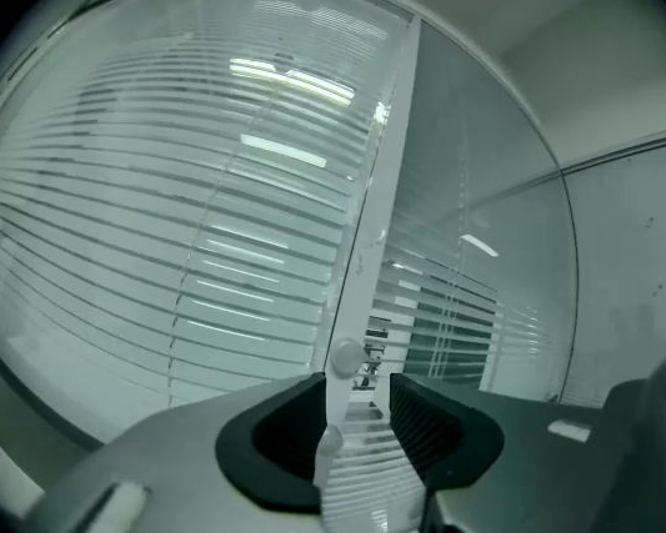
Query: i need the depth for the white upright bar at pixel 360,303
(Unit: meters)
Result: 0.204 m.
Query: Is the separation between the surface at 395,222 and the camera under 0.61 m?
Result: Yep.
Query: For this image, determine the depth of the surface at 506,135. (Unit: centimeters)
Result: 43.4 cm.
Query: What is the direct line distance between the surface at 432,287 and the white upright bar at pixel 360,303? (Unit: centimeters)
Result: 15.1 cm.
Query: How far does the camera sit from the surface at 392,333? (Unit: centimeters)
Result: 25.3 cm.
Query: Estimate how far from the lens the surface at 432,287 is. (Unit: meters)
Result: 0.278 m.
